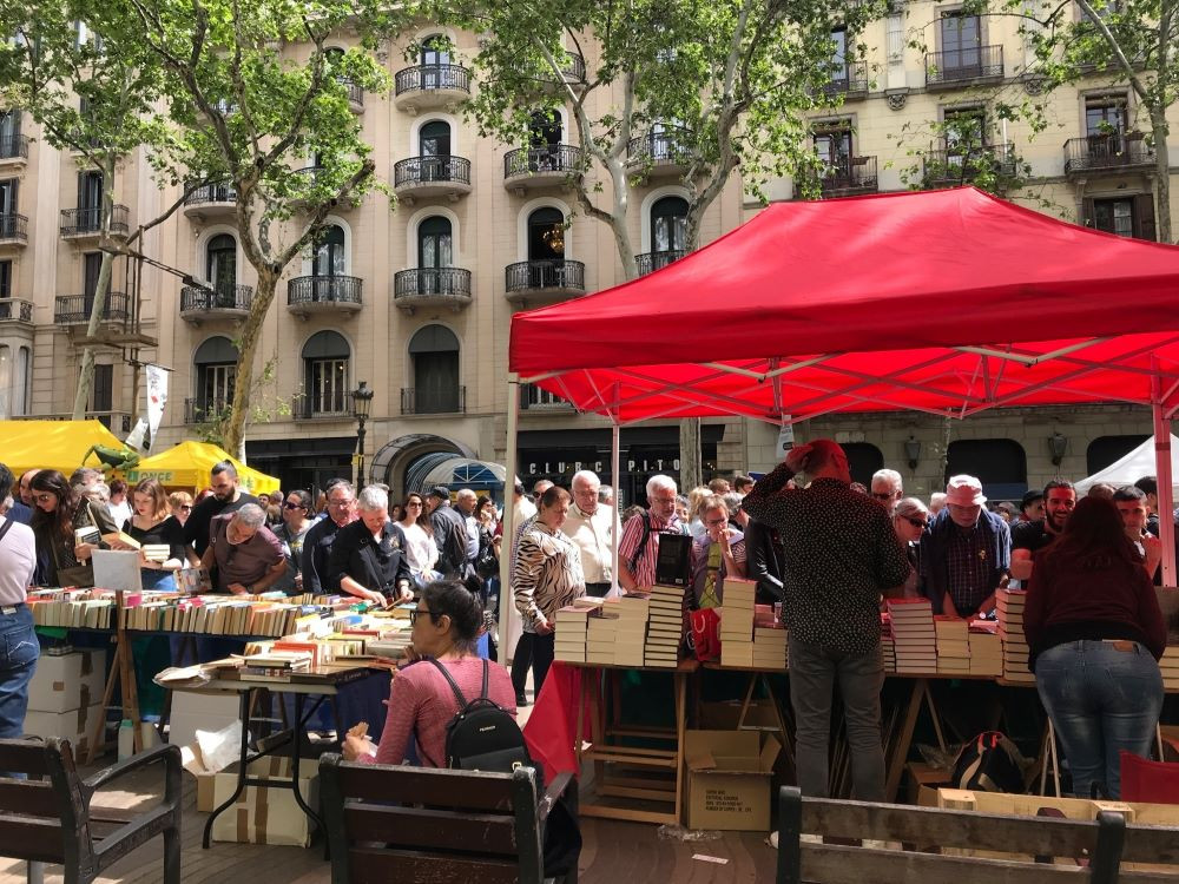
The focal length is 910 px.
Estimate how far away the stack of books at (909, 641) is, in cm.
456.2
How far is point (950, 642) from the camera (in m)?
4.543
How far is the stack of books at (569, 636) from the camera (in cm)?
484.4
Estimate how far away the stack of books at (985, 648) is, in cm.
452.3
